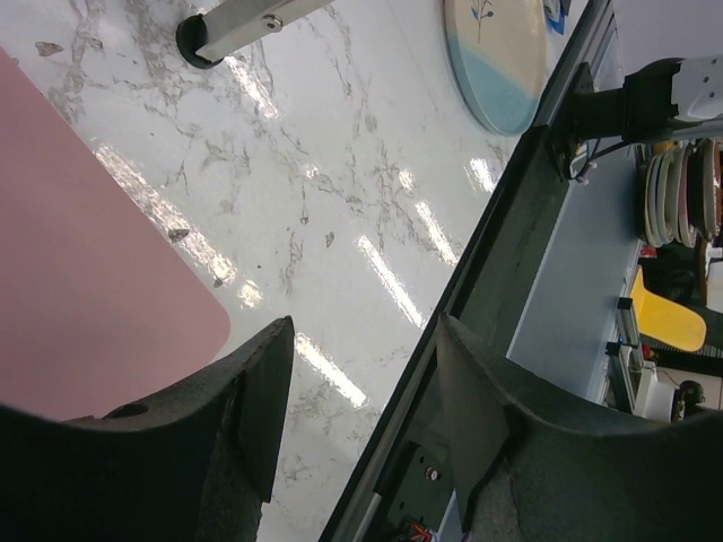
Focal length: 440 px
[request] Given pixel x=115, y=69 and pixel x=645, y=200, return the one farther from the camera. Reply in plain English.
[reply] When pixel x=115, y=69 and pixel x=645, y=200 are compared by camera distance, the farther is pixel x=645, y=200.
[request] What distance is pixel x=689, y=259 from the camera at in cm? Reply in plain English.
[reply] The z-distance from the camera to pixel x=689, y=259 is 361.3 cm.
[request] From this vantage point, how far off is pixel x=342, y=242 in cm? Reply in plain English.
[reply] The scene depth at pixel x=342, y=242 is 30.8 cm.
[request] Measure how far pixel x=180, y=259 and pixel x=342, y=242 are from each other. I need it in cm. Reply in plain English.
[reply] distance from pixel x=180, y=259 to pixel x=342, y=242 is roughly 12.3 cm
